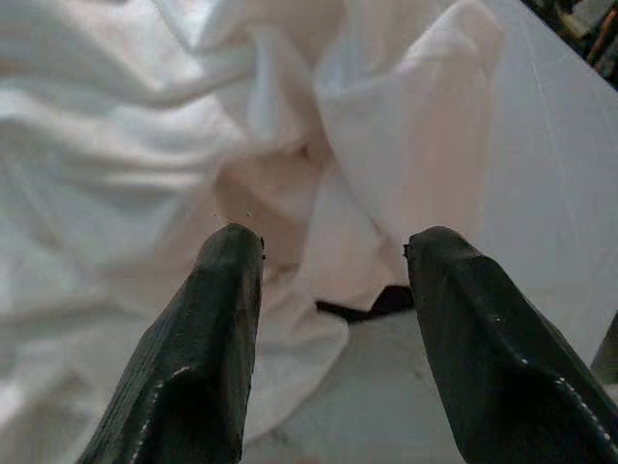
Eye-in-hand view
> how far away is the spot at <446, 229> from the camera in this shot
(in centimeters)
Roughly 9.6 cm from the viewpoint.
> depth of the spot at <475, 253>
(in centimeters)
I'd estimate 8.0 cm.
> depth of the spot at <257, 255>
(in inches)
It's roughly 3.6 in from the lens.
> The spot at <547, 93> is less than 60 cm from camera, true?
yes
